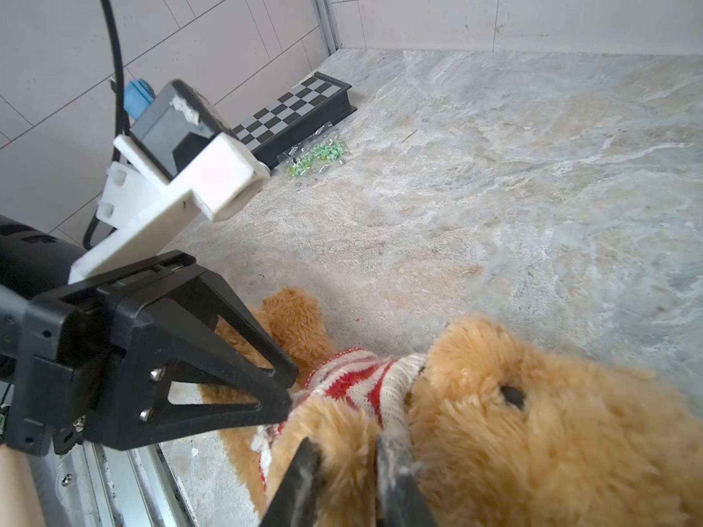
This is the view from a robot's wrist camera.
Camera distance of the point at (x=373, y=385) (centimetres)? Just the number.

13.1

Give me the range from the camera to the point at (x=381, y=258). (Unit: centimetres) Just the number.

33.7

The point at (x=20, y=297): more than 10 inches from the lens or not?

no

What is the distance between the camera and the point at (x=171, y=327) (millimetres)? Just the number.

123

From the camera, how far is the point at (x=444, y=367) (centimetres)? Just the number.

12.7

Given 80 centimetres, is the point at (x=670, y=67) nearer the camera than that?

yes

